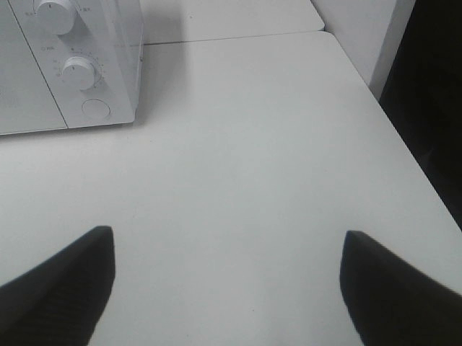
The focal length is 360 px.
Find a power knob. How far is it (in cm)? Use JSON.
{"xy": [79, 73], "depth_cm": 42.8}
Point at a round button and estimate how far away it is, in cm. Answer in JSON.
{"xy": [56, 14], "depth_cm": 37.7}
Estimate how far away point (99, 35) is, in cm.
41.5
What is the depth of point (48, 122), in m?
0.491
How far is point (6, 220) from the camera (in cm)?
42.4
